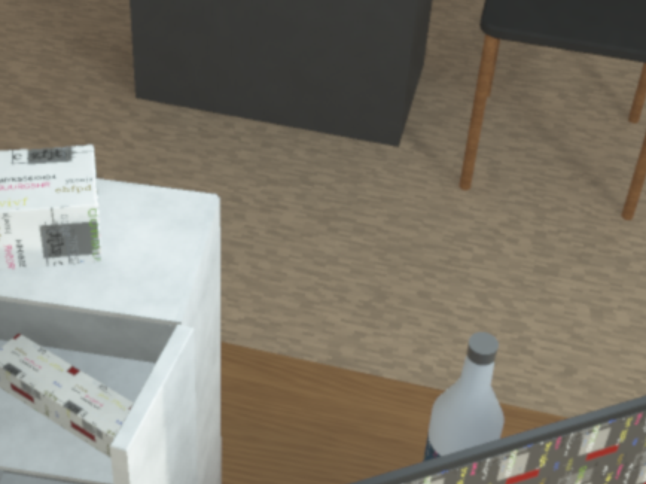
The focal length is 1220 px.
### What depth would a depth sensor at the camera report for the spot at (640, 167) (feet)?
Estimated at 9.0 feet.

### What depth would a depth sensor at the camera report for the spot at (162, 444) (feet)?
Estimated at 3.2 feet.

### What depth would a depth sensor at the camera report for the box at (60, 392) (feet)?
Estimated at 3.8 feet.

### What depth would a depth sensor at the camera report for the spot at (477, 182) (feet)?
Estimated at 9.6 feet.

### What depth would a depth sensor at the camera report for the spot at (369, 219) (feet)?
Estimated at 9.2 feet.

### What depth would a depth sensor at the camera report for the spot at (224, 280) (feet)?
Estimated at 8.7 feet.

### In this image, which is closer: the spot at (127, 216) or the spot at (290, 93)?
Should be the spot at (127, 216).

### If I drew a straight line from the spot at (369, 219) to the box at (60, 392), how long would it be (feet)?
Straight line: 5.5 feet.

